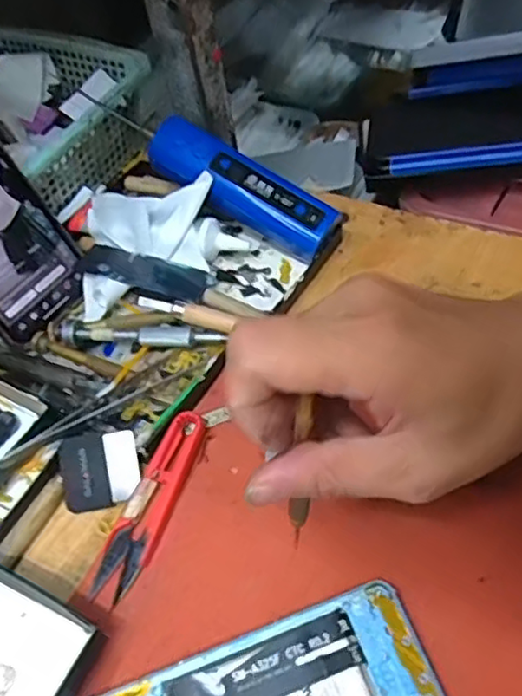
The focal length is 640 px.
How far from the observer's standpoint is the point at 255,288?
0.41 meters

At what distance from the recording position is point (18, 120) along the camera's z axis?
481mm

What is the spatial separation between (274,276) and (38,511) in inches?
7.83

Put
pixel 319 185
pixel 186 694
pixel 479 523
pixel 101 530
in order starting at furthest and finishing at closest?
pixel 319 185 > pixel 101 530 > pixel 479 523 > pixel 186 694

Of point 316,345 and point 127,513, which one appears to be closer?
point 316,345

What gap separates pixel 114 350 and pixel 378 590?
8.28 inches

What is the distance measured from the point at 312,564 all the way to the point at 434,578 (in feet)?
0.18

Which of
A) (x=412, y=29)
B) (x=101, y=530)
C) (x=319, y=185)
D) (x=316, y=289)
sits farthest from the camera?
(x=412, y=29)

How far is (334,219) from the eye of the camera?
399 millimetres

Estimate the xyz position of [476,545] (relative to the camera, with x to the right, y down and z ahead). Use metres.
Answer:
(0.099, 0.091, 0.289)

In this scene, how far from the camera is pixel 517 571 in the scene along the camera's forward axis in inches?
11.15

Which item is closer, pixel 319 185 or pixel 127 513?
pixel 127 513

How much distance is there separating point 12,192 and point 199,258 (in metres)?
0.12

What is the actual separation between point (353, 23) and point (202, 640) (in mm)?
716

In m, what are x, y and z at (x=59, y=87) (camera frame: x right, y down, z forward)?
(-0.158, -0.204, 0.507)

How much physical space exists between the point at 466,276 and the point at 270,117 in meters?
0.38

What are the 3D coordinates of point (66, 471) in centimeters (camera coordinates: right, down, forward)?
(-10.2, 6.5, 33.7)

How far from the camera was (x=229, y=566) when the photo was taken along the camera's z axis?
30.3 cm

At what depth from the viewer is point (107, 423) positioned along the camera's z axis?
355 mm

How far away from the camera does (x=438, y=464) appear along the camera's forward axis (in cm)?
22.1

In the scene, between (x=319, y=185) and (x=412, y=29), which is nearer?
(x=319, y=185)

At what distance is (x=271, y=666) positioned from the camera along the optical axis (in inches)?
10.46

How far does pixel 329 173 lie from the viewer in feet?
1.91
